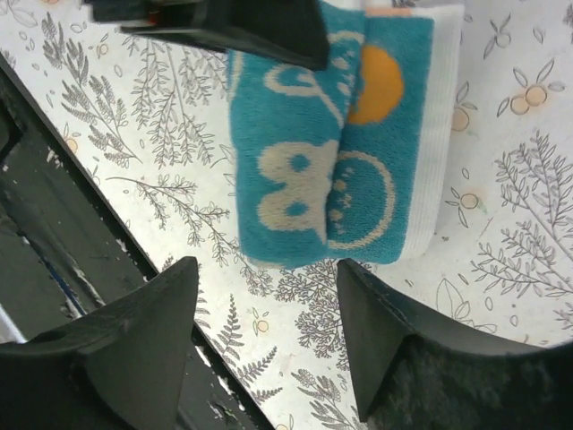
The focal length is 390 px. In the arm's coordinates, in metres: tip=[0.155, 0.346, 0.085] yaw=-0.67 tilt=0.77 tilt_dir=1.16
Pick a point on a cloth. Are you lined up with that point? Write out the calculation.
Cloth: pixel (339, 129)
Where the gripper would land if it went straight down: (280, 250)
Offset right in the picture ≈ 0.023 m
Offset up in the picture ≈ 0.054 m
Picture right, in the arm's axes = (cos(yaw), sin(yaw)) = (cos(-0.67), sin(-0.67)) = (0.784, -0.621)
Picture up, in the arm's axes = (-sin(yaw), cos(yaw)) = (0.621, 0.784)
Move = offset right × picture right + offset up × picture up = 0.023 × (0.784, -0.621) + 0.054 × (0.621, 0.784) = (0.052, 0.028) m
New position = tip + move = (0.155, 0.346) + (0.052, 0.028) = (0.207, 0.374) m
Distance to move = √(0.052² + 0.028²) = 0.059 m
Lined up (within 0.02 m)? 0.059 ≥ 0.02, so no
